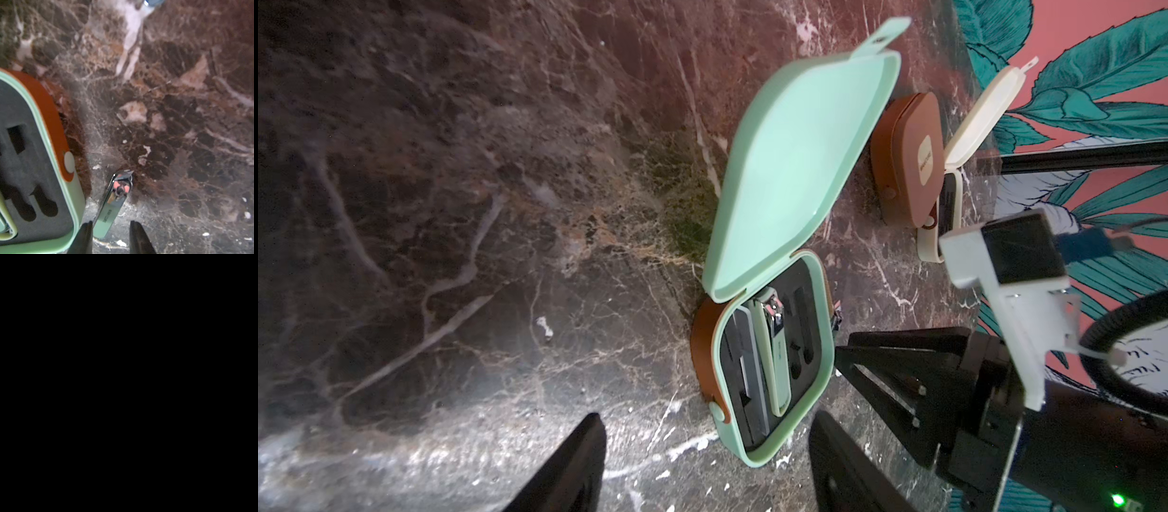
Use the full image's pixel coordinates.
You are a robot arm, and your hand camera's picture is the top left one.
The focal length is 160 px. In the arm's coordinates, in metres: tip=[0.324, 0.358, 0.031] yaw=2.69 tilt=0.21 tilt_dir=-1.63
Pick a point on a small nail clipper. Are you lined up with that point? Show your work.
Small nail clipper: pixel (113, 204)
Where the gripper would land: (111, 219)
Offset right in the image ≈ 0.001 m
Offset up in the image ≈ 0.012 m
Image right, in the arm's axes = (cos(yaw), sin(yaw)) = (cos(2.69), sin(2.69)) = (-0.900, 0.436)
Image up, in the arm's axes = (-sin(yaw), cos(yaw)) = (-0.436, -0.900)
Move = offset right × image right + offset up × image up = 0.001 × (-0.900, 0.436) + 0.012 × (-0.436, -0.900) = (-0.006, -0.010) m
Goal = tip + move = (0.324, 0.358) + (-0.006, -0.010) = (0.318, 0.348) m
Length of the move = √((-0.006)² + (-0.010)²) = 0.012 m
Lined up (within 0.02 m)? 0.012 < 0.02, so yes
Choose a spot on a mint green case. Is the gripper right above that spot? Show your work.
Mint green case: pixel (10, 251)
Where the gripper would land: (111, 219)
Offset right in the image ≈ -0.072 m
Offset up in the image ≈ -0.026 m
Image right, in the arm's axes = (cos(yaw), sin(yaw)) = (cos(2.69), sin(2.69)) = (-0.900, 0.436)
Image up, in the arm's axes = (-sin(yaw), cos(yaw)) = (-0.436, -0.900)
Move = offset right × image right + offset up × image up = -0.072 × (-0.900, 0.436) + (-0.026) × (-0.436, -0.900) = (0.076, -0.008) m
Goal = tip + move = (0.324, 0.358) + (0.076, -0.008) = (0.400, 0.350) m
Length of the move = √(0.076² + (-0.008)²) = 0.076 m
Lined up (within 0.02 m)? 0.076 ≥ 0.02, so no
